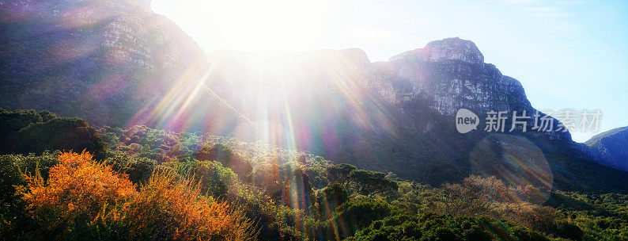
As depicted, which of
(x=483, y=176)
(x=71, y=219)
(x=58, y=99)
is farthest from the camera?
(x=483, y=176)

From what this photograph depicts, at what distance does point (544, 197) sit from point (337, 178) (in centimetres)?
4063

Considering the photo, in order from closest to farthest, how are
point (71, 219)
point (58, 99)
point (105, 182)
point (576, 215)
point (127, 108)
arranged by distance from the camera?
point (71, 219)
point (105, 182)
point (576, 215)
point (58, 99)
point (127, 108)

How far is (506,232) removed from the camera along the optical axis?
14494 mm

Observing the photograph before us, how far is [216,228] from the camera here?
1116 centimetres

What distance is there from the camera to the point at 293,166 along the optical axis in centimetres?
3986

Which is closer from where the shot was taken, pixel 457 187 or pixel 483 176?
pixel 457 187

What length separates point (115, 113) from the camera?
52539mm

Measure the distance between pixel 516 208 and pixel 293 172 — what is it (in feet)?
102

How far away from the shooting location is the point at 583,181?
72.2 m

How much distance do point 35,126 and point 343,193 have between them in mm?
34562

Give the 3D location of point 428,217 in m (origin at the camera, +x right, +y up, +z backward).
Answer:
(8.22, -6.97, -16.75)

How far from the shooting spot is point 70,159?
12344 mm

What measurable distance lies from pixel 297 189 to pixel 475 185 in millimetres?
36304

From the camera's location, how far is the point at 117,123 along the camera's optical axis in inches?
1959

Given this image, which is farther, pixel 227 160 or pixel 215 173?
pixel 227 160

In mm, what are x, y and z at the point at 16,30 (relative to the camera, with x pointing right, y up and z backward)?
(-67894, 20463, -53503)

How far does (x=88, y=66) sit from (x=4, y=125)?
1567 inches

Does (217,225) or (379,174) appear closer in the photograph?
(217,225)

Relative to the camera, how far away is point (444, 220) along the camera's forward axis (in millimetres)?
14968

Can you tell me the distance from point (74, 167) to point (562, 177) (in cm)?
10960

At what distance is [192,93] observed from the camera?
76460 mm

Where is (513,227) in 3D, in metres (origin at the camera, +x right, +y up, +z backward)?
(13.00, -6.98, -15.15)
